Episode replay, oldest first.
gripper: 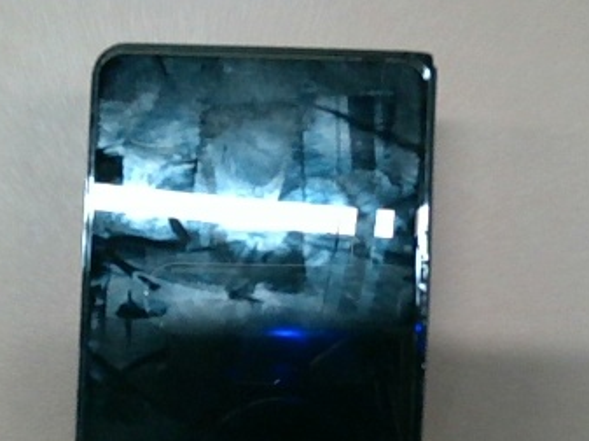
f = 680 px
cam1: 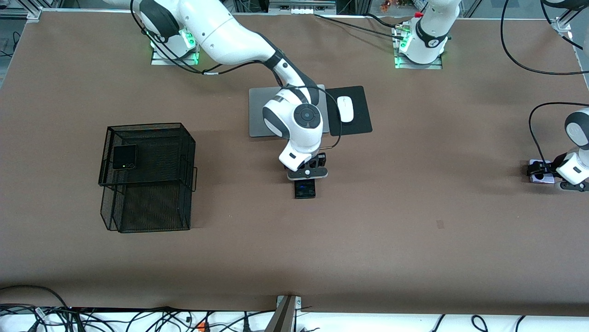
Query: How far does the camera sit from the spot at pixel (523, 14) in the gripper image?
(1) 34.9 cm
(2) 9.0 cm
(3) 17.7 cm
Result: 3
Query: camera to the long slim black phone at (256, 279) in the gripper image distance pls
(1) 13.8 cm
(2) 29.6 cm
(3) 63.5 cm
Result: 1
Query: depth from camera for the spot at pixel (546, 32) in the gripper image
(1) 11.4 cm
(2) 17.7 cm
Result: 2
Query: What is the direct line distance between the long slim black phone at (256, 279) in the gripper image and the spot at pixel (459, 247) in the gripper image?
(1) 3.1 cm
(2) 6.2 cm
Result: 2
